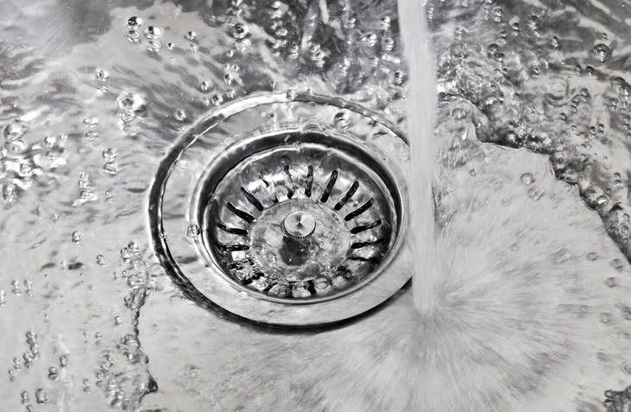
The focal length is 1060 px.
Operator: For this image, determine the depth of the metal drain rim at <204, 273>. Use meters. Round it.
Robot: Approximately 0.45 meters.
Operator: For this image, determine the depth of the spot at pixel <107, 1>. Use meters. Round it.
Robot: Approximately 0.49 meters.
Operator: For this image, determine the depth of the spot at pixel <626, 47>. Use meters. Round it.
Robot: Approximately 0.47 meters.
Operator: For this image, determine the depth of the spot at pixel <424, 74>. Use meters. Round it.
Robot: Approximately 0.50 meters.
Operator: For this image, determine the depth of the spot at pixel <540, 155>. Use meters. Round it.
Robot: Approximately 0.46 meters.
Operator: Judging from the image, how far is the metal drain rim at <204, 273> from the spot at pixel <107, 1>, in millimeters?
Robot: Best guess: 140 millimeters.
